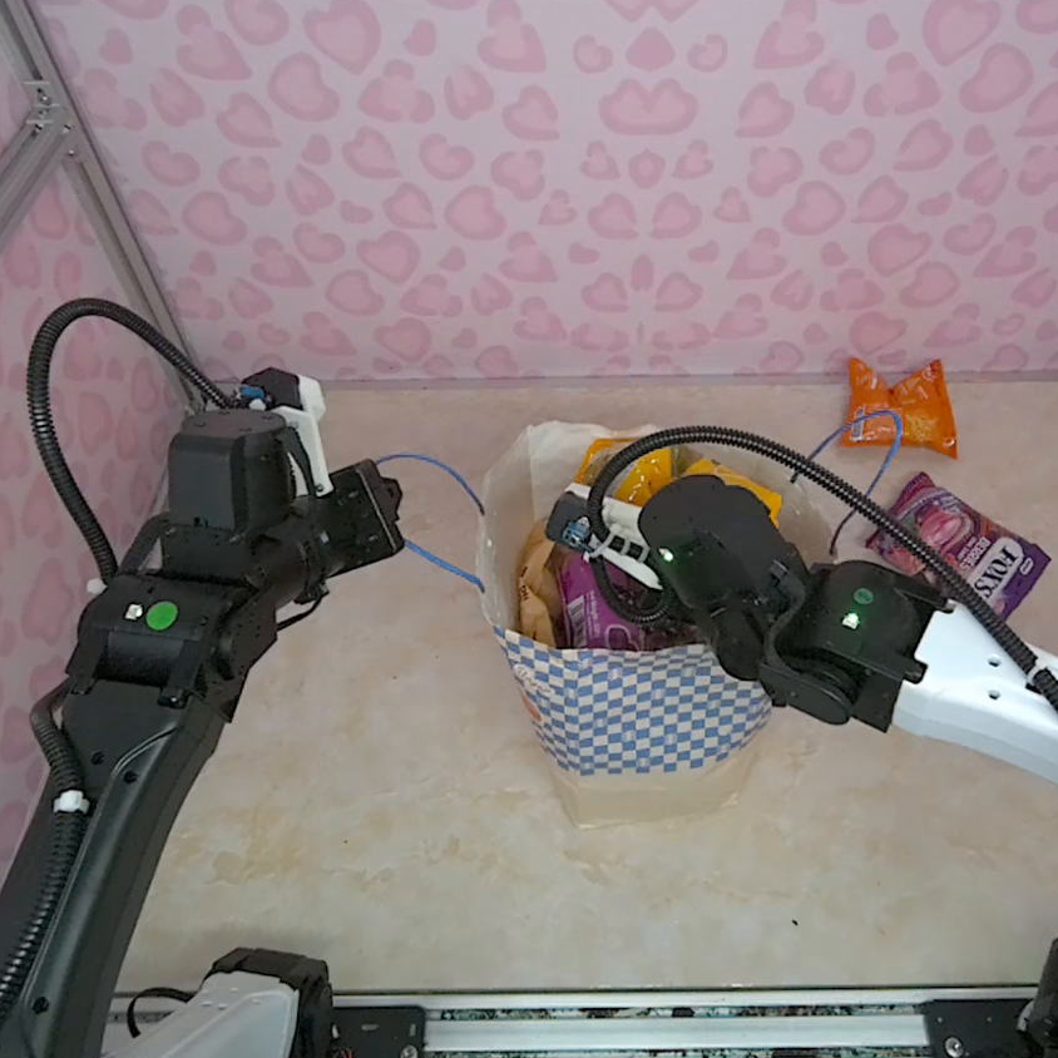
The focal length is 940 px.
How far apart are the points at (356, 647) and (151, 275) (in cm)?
51.0
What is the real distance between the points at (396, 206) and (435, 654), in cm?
50.1
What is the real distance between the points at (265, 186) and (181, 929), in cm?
74.4
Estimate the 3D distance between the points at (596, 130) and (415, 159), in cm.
19.8
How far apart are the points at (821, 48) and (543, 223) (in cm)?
34.9
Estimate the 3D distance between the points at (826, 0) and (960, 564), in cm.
59.7
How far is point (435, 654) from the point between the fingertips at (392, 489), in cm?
30.8
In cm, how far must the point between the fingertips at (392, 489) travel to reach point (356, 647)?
32.2
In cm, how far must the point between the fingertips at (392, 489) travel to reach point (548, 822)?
36.3
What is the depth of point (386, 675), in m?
0.966
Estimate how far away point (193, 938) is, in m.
0.806
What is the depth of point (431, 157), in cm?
101.8
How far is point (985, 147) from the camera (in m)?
1.022
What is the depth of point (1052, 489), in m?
1.130
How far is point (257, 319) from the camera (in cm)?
117.6
